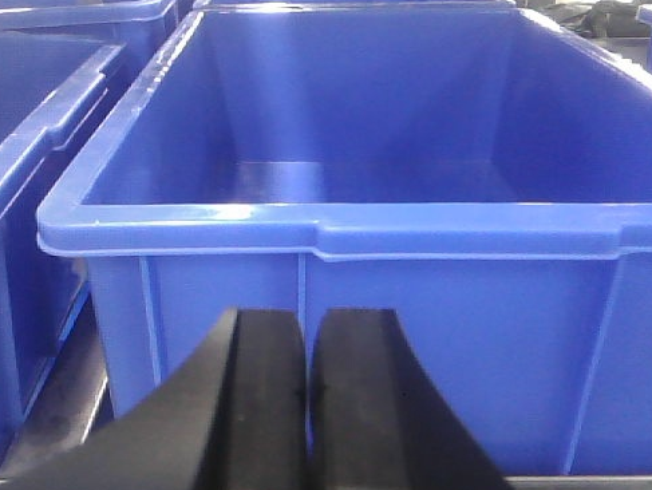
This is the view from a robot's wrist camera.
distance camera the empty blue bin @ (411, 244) 0.273 m
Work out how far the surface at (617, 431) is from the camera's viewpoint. 0.344 m
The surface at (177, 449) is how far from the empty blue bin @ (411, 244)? 0.205 m
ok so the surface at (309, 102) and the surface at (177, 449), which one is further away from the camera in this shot the surface at (309, 102)
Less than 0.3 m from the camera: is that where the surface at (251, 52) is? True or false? false
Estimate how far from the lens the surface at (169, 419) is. 0.083 m
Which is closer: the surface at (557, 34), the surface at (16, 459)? the surface at (16, 459)
